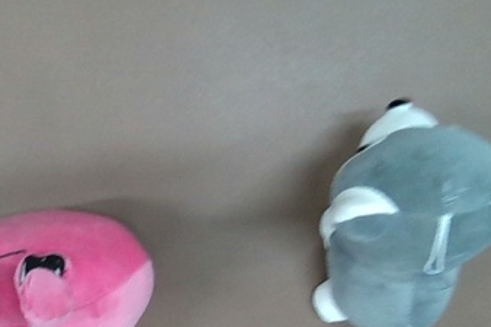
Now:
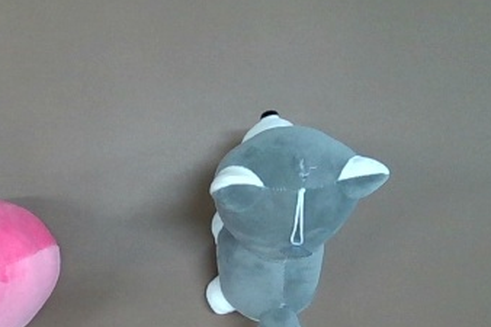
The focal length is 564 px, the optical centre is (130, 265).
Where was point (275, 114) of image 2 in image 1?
[407, 102]
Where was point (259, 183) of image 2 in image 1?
[392, 210]
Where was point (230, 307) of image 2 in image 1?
[342, 317]
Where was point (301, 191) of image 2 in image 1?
[444, 217]
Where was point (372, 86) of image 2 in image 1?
out of view
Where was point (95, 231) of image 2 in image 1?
[188, 233]
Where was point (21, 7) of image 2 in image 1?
out of view
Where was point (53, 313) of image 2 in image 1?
[145, 319]
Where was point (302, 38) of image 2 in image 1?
out of view
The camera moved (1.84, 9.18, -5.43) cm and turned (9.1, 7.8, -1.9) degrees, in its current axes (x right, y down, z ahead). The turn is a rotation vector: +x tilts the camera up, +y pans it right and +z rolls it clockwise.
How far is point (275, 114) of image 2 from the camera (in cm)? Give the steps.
In image 1: (407, 102)
Lens distortion: small
Corrected for the turn = (407, 102) rotated by (-9.1, -7.8, 1.9) degrees = (314, 209)
Parallax in y = 209 - 114 = 95 px
Pixels from centre = 209 - 265 = -56 px
Depth = (focal length · move down - pixels from centre · move ahead) / parallax = (564 · 9.18 - (-56) · (-5.43)) / 95 = (5177.52 - 304.08) / 95 = 4873.44 / 95 = 51.3 cm
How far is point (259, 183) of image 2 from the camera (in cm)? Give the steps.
In image 1: (392, 210)
Lens distortion: small
Corrected for the turn = (392, 210) rotated by (-9.1, -7.8, 1.9) degrees = (303, 307)
Parallax in y = 307 - 183 = 124 px
Pixels from centre = 307 - 265 = 42 px
Depth = (focal length · move down - pixels from centre · move ahead) / parallax = (564 · 9.18 - 42 · (-5.43)) / 124 = (5177.52 - (-228.06)) / 124 = 5405.58 / 124 = 43.6 cm
